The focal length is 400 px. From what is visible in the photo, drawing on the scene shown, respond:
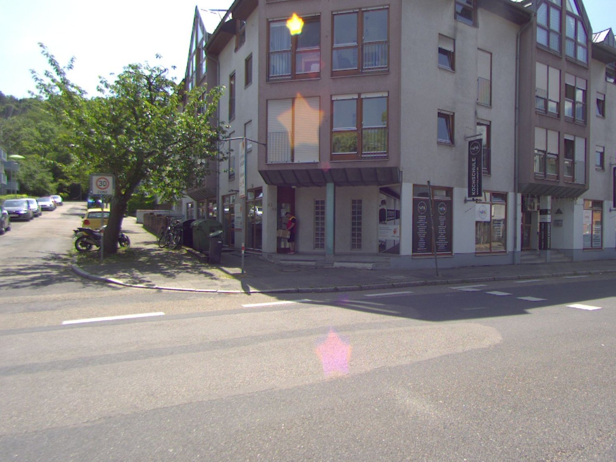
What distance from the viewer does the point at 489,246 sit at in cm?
1693

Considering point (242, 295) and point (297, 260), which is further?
point (297, 260)

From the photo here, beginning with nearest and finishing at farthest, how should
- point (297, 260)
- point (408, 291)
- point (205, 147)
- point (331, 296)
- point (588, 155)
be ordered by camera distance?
point (331, 296) < point (408, 291) < point (297, 260) < point (205, 147) < point (588, 155)

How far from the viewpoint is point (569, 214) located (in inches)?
784

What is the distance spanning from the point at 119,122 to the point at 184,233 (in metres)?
5.58

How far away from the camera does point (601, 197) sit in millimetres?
21373

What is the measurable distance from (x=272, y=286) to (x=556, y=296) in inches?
259

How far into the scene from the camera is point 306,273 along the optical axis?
1228 cm

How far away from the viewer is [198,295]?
29.9 feet

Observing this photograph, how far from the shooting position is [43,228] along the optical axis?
23.5 m

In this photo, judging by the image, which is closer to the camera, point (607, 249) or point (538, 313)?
point (538, 313)

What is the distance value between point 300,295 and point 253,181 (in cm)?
891

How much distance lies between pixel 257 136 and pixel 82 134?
593 centimetres

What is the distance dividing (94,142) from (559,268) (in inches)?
657

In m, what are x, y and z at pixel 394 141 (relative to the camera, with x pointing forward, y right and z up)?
(13.23, 2.90, 2.88)

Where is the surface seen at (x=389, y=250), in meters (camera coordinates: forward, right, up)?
(14.83, 3.03, -0.69)

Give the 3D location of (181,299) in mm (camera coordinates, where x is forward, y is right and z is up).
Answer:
(8634, -2642, -1382)

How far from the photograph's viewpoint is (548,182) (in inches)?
707

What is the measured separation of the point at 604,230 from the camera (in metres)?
21.6

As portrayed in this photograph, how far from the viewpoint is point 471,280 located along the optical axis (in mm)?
11989

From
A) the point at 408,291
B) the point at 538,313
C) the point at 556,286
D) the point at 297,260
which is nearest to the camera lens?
the point at 538,313

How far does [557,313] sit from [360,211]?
930 cm

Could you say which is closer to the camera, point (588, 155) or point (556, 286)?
point (556, 286)
